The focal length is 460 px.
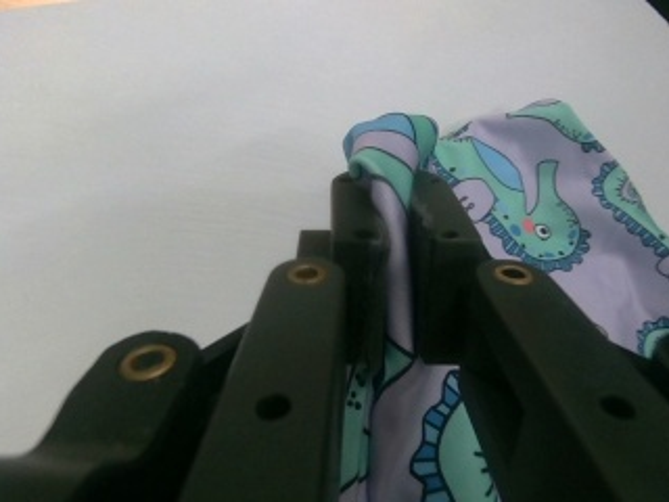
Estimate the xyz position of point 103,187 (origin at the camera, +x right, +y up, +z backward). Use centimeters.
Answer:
(-9.4, 2.6, -18.8)

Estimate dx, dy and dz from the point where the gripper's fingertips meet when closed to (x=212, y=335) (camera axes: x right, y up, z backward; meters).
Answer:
(-0.055, -0.037, -0.066)

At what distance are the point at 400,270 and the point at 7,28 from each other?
221 mm

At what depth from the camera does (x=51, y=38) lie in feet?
0.694

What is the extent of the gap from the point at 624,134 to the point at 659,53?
0.136 meters

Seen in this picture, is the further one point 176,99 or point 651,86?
point 651,86

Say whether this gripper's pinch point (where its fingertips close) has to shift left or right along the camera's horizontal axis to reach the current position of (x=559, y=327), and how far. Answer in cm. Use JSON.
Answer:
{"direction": "right", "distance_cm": 2.5}

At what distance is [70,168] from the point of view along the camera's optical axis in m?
0.187

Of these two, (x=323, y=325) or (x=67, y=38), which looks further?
(x=67, y=38)

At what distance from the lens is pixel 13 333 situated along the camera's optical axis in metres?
0.156

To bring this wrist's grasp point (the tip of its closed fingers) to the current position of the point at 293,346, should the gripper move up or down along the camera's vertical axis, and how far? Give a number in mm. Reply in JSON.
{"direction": "down", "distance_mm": 18}

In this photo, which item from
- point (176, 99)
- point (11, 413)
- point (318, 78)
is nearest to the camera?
point (11, 413)

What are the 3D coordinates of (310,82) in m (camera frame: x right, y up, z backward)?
(-0.013, 0.091, -0.245)

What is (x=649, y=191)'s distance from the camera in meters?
0.288

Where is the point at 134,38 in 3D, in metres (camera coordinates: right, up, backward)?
(-0.097, 0.104, -0.225)

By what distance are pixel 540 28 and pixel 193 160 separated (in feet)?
0.946

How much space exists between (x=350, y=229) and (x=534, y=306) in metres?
0.038

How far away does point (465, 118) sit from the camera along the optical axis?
0.876 ft

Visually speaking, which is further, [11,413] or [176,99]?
[176,99]

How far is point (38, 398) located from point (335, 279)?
12.6 cm

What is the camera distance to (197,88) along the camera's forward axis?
8.73 inches

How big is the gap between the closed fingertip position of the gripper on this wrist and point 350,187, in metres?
0.013

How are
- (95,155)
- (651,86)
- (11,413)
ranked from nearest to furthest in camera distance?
(11,413), (95,155), (651,86)

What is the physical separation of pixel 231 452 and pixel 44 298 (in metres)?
0.146

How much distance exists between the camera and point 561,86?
0.311 meters

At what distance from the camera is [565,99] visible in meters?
0.305

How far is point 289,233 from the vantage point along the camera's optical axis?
0.661 ft
